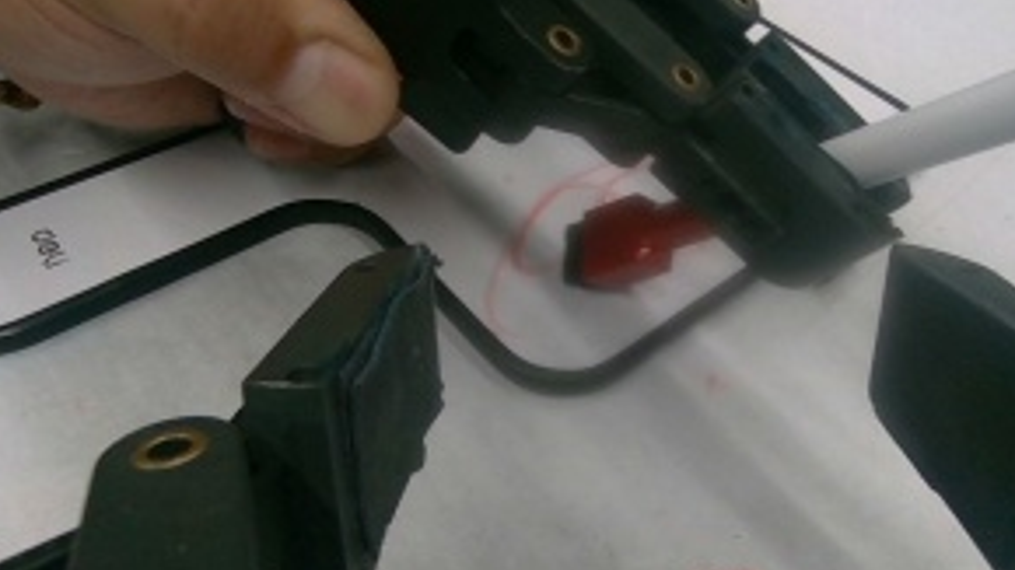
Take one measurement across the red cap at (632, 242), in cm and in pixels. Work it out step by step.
Actual size ≈ 1.9 cm
Edges: (615, 201), (648, 278)
Size in pixels = √((648 - 615)² + (278 - 201)²) = 84 px
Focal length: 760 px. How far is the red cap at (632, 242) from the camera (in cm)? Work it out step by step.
Depth = focal length · actual size / size in pixels = 760 · 1.9 / 84 = 17.2 cm
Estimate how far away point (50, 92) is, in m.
0.16
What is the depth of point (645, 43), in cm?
11.6
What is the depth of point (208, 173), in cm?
19.0
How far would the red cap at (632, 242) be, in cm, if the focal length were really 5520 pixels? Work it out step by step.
Depth = focal length · actual size / size in pixels = 5520 · 1.9 / 84 = 124.9 cm
